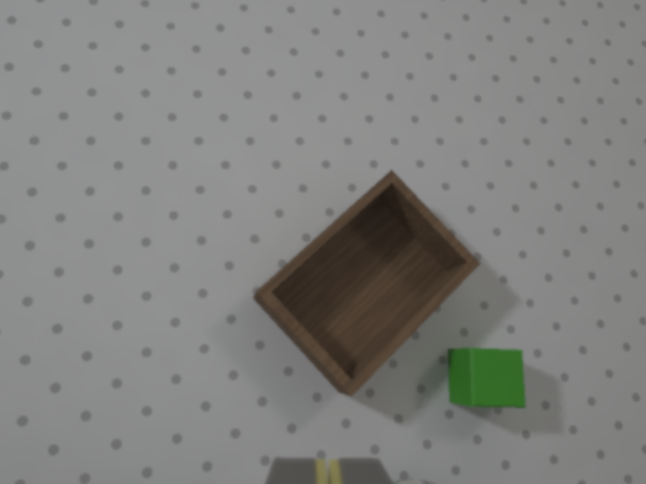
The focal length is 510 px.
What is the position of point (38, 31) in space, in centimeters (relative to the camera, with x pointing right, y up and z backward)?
(-15.3, 11.3, -27.0)

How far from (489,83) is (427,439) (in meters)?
0.210

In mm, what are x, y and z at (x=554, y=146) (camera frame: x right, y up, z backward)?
(140, 57, -314)

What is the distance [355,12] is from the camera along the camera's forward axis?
0.310 meters

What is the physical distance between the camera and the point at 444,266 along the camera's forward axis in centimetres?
27.7

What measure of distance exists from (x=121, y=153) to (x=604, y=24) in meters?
0.315

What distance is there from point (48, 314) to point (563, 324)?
0.889ft

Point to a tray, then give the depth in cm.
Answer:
(366, 283), 27.0 cm

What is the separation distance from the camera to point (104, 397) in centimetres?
23.6

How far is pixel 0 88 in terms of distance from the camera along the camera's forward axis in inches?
10.22

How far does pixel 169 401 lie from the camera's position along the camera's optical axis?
24.1 centimetres

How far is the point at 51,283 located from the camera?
0.243m

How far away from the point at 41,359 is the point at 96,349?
25 millimetres

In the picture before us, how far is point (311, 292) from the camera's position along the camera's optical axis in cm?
26.3

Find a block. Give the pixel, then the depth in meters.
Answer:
[486, 378], 0.245 meters

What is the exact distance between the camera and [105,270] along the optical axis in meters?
0.249
